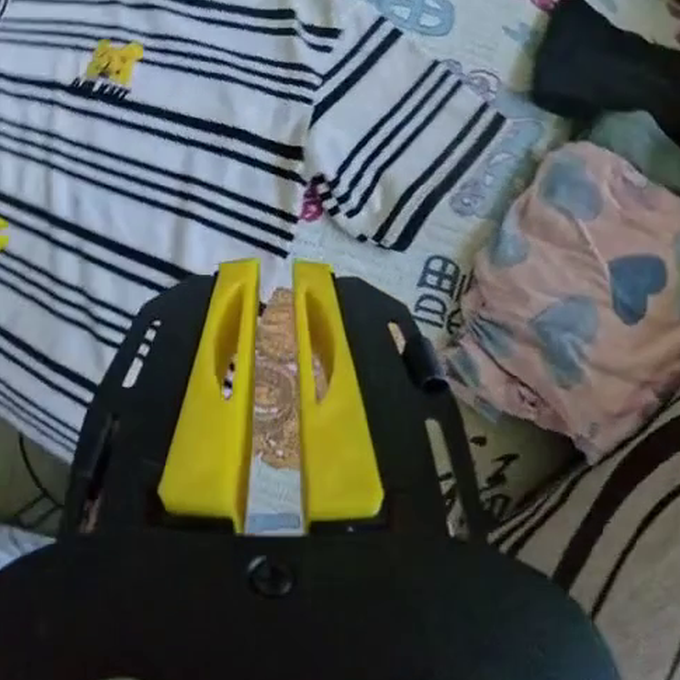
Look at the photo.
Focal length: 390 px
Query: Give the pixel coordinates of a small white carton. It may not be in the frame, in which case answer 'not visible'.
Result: not visible
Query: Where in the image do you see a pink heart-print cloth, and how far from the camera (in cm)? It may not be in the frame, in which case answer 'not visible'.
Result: x=586, y=278, 26.1 cm
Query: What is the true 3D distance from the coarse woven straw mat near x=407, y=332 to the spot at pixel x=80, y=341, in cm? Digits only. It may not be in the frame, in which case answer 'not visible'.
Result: not visible
